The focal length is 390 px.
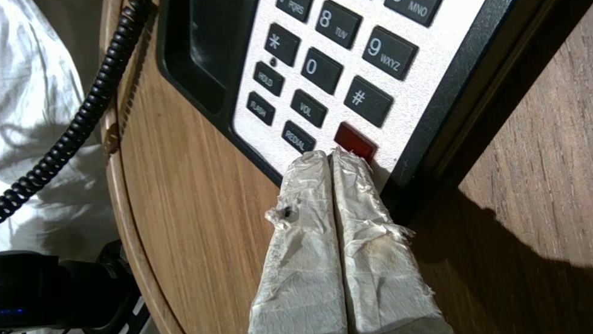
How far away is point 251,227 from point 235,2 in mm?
116

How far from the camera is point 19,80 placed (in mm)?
430

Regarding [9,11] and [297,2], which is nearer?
[297,2]

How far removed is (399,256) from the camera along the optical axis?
0.08 meters

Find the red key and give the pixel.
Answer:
(355,141)

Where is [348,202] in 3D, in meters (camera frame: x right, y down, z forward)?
(0.013, 0.009, 0.098)

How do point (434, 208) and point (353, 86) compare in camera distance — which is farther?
point (434, 208)

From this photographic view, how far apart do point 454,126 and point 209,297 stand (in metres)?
0.20

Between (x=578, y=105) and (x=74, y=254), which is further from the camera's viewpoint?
(x=74, y=254)

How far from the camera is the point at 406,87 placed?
109mm

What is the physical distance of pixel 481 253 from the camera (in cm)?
13.7

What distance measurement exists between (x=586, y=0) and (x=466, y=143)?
0.05 meters

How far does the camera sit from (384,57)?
0.366 ft

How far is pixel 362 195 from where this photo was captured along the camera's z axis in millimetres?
101

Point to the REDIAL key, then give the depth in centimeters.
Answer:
[298, 137], 14.2 centimeters

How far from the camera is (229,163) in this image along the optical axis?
0.737 feet

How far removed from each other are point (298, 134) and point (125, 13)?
185 millimetres

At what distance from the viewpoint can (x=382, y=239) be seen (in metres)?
0.09

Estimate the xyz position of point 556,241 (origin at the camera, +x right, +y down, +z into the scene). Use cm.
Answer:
(8.1, 2.3, 11.9)
